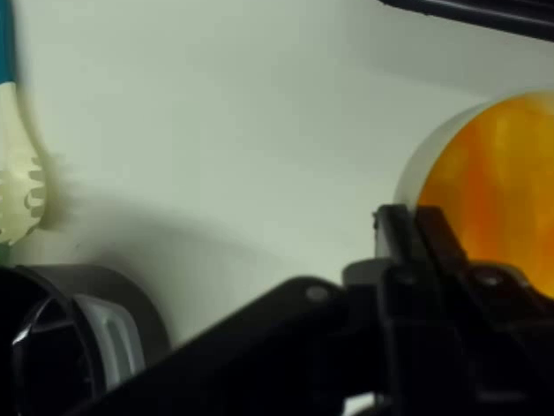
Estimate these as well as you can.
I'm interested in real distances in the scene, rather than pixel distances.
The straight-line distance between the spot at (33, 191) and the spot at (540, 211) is eleven inches.
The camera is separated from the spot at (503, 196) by eight inches.
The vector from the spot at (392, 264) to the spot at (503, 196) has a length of three inches.
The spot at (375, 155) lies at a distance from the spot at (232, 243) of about three inches.
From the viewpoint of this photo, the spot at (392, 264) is five inches away.
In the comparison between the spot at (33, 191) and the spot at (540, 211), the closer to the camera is the spot at (540, 211).
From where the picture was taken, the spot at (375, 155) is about thirteen inches away.
